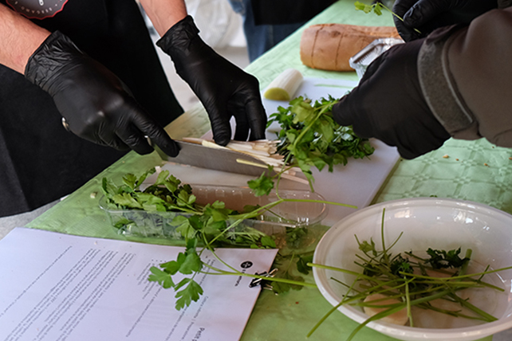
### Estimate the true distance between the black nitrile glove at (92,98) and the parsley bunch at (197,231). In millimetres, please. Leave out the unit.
241

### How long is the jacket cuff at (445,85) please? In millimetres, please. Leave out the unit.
104

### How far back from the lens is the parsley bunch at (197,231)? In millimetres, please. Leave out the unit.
854

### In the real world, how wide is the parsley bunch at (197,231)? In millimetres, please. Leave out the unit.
131

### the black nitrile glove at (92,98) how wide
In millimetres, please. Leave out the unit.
90

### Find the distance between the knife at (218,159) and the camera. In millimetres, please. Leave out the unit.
1027

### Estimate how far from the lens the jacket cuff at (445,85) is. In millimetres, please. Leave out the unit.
723

